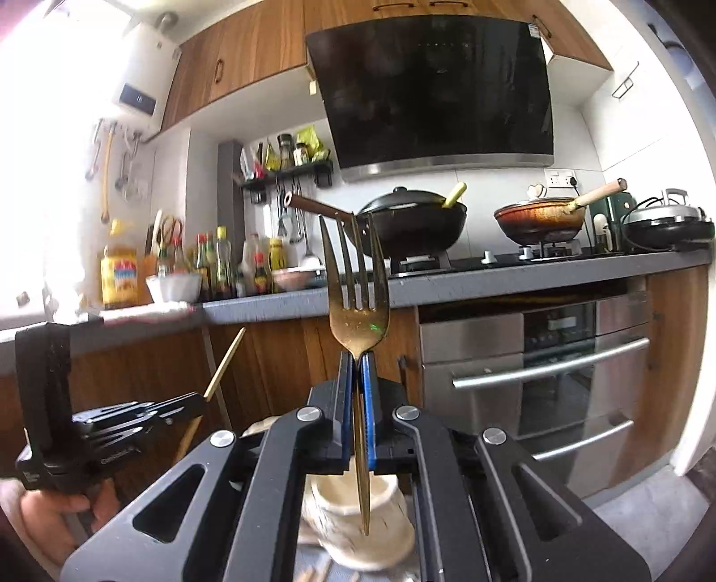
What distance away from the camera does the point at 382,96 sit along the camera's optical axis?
2.611 ft

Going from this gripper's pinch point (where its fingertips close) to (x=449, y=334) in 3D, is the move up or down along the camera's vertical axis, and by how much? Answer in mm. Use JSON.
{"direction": "down", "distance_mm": 37}

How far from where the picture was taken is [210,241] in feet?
2.877

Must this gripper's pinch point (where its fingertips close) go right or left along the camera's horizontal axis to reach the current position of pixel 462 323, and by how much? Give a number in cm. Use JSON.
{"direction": "right", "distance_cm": 19.2}

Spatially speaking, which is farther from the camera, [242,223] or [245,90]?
[242,223]

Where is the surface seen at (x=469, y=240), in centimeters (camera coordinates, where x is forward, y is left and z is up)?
(99.2, -44.2, 20.5)

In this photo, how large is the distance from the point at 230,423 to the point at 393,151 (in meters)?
1.036

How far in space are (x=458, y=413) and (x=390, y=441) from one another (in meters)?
0.492

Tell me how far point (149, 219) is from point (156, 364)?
0.855 meters

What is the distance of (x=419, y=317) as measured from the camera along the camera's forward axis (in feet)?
1.642

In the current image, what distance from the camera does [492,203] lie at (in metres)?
0.958

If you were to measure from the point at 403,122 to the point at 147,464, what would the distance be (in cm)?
121.5

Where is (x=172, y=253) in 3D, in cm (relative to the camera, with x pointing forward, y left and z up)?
(83.5, 66.3, 14.6)

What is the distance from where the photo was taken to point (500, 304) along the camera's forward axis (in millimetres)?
504

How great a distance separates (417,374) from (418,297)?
150 millimetres

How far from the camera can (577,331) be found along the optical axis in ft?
1.377

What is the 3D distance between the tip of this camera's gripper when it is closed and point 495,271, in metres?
0.387

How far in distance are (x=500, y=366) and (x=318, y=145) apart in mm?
975

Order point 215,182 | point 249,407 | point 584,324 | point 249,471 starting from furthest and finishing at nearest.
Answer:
point 215,182 > point 249,407 > point 584,324 > point 249,471

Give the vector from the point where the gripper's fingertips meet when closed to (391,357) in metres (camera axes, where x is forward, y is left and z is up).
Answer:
(0.372, -0.067, -0.081)

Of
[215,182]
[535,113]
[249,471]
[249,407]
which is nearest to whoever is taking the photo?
[249,471]

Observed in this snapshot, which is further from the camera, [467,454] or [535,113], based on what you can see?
[535,113]

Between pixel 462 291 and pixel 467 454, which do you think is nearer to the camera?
pixel 467 454

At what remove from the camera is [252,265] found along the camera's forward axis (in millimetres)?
1017

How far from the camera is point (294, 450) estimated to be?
6.4cm

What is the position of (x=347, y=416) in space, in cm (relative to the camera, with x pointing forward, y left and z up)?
(8.5, 0.2, -4.0)

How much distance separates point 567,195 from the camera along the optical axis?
2.828ft
